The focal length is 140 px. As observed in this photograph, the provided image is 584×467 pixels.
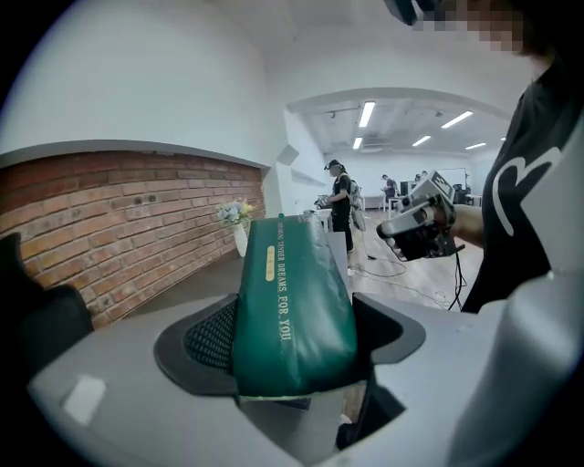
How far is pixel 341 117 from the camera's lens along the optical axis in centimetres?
285.8

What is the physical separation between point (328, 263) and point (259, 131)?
1.373m

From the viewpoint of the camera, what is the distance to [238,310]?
0.254 ft

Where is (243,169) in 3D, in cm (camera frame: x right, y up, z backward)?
(-43.6, 54.2, -109.1)

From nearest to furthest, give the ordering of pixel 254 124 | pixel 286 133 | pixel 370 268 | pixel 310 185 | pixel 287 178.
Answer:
pixel 254 124
pixel 286 133
pixel 287 178
pixel 370 268
pixel 310 185

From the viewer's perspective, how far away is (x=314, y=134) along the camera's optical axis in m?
3.728

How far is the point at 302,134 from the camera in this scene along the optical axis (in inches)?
100.45

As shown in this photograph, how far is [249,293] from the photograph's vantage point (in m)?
0.082

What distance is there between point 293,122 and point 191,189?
1.332 metres

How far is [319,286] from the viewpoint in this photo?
79 mm

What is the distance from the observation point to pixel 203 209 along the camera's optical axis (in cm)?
75.1

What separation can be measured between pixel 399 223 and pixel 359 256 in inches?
87.07

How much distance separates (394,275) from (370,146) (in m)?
5.286

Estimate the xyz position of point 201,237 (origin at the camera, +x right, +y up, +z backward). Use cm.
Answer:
(-54.8, -3.5, -72.6)

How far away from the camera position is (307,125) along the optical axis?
299.3cm

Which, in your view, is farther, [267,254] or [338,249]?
[338,249]

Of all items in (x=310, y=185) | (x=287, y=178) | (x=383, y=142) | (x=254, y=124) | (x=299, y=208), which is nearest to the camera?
(x=254, y=124)

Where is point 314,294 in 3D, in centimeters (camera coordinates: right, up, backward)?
(1.2, -3.7, -7.7)

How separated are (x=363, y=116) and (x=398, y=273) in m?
3.294

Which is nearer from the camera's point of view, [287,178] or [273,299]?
[273,299]

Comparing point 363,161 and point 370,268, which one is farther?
point 363,161

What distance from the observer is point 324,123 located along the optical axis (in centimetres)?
315.3

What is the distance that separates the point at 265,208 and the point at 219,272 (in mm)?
940
